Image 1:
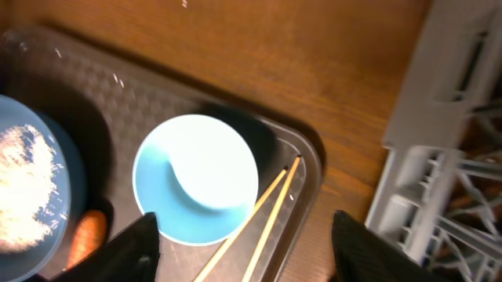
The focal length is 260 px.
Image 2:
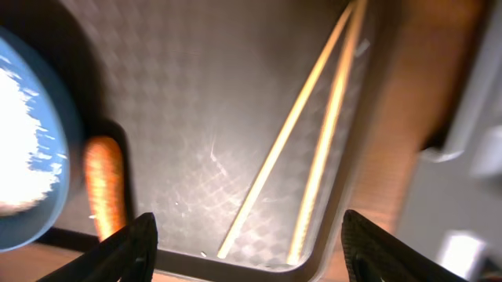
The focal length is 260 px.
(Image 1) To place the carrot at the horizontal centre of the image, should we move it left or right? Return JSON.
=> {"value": "right"}
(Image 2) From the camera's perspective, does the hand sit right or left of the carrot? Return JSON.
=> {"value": "right"}
